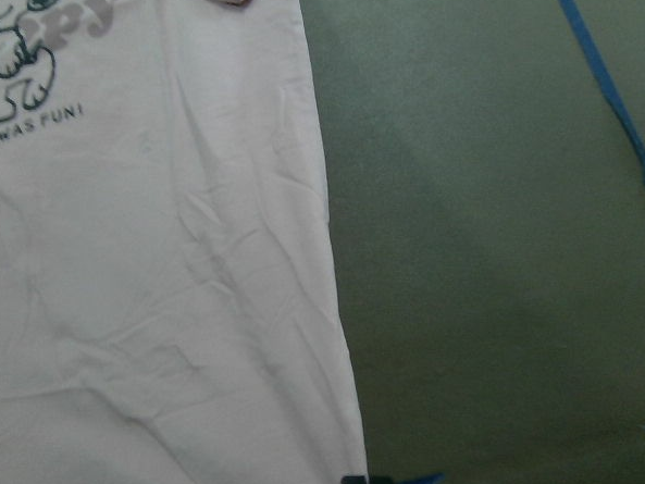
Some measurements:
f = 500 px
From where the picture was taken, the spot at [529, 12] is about 0.366 m away.
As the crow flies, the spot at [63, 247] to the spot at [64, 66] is 0.151 m.
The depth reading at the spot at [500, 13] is 0.368 m.
